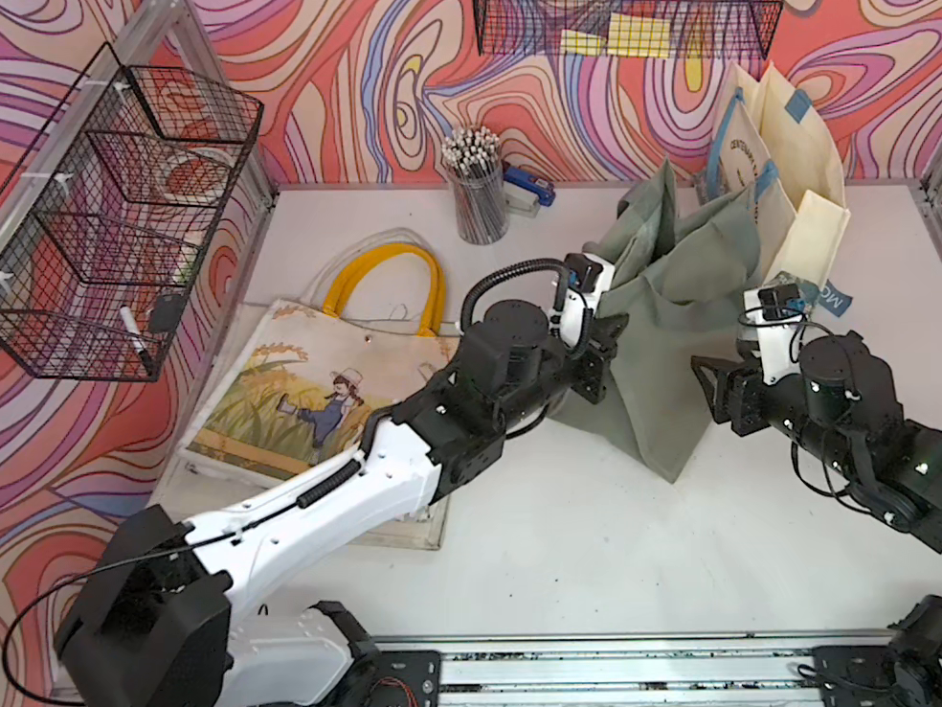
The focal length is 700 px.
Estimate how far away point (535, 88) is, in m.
1.127
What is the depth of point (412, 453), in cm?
54.8
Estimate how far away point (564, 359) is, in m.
0.676
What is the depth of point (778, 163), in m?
1.094
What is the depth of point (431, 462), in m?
0.550
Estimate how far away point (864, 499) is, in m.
0.565
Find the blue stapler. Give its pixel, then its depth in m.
(542, 191), 1.189 m
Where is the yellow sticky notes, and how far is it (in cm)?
(625, 34), 93.4 cm
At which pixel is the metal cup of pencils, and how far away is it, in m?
(473, 156), 1.014 m
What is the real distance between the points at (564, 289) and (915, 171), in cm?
91.1
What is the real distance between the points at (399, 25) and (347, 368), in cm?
50.4
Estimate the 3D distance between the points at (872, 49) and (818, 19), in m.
0.103
